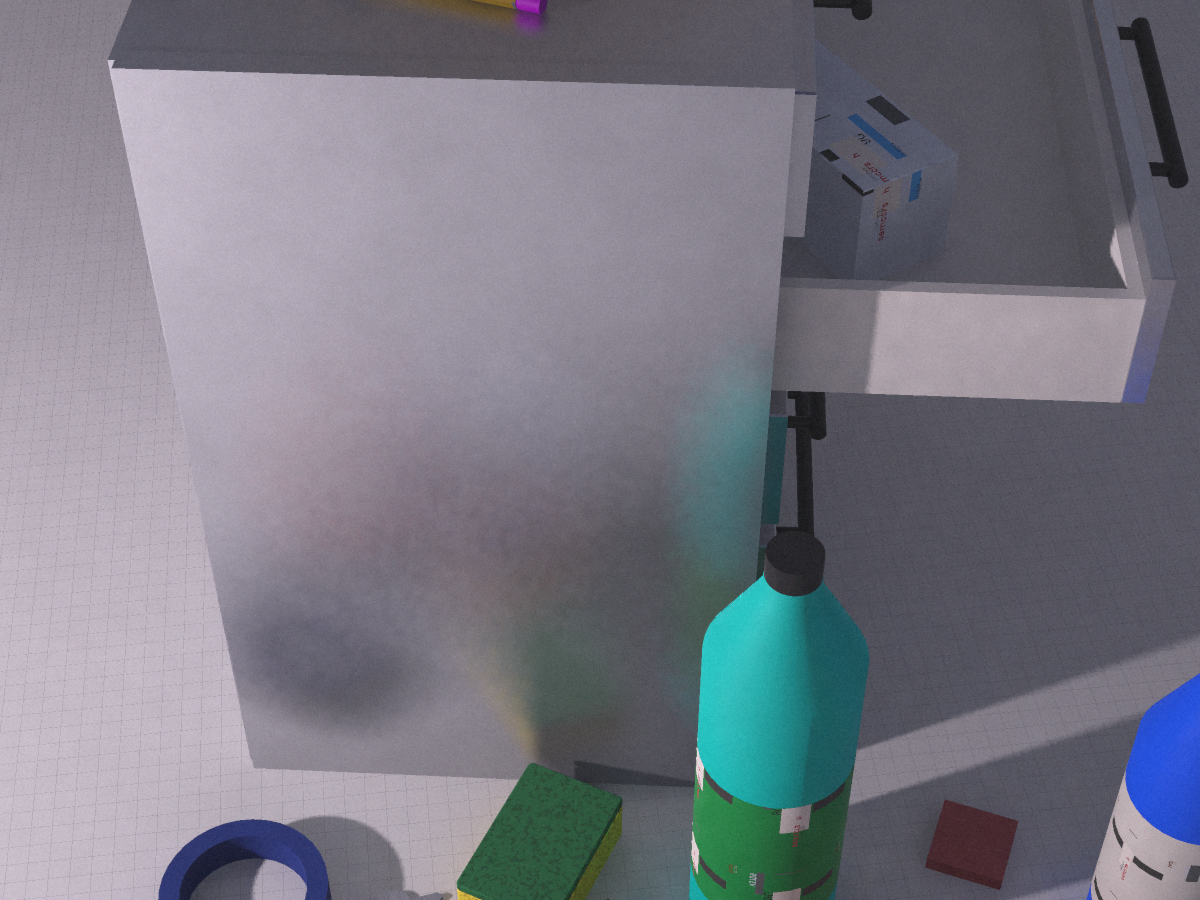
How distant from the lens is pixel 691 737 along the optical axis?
4.084ft

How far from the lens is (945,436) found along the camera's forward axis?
1.509 meters

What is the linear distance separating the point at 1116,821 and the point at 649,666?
28.1 cm

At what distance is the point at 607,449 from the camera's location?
107.3 cm

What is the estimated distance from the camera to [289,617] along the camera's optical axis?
46.64 inches

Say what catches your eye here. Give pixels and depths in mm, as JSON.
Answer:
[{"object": "bottle", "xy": [777, 734], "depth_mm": 1037}]

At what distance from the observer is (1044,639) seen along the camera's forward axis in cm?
136.8

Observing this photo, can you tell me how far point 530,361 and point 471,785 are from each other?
14.34 inches

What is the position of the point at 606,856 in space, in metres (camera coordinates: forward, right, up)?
(1.236, 0.004, -0.250)

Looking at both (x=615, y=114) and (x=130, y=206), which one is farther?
(x=130, y=206)

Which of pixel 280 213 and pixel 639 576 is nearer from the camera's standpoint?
pixel 280 213

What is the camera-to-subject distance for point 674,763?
49.79 inches

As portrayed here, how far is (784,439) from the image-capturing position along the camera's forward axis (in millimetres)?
1091

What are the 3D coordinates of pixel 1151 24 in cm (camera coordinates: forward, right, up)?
(190.6, 52.3, 40.3)

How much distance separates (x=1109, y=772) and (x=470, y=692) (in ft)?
1.361

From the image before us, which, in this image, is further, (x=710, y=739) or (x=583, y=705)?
(x=583, y=705)

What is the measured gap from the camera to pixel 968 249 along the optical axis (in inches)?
45.18

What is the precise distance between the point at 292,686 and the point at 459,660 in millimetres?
109
